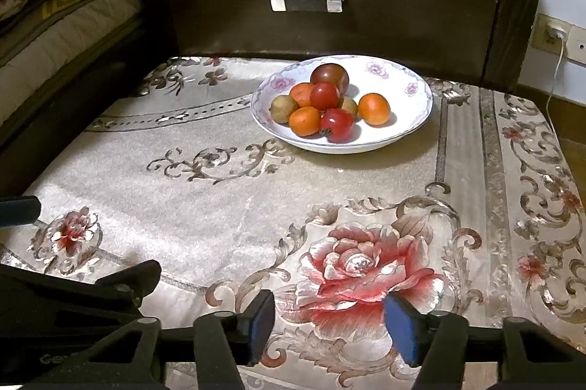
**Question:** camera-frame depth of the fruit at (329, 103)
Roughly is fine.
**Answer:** 32 cm

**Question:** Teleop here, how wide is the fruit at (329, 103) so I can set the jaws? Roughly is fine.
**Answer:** 3 cm

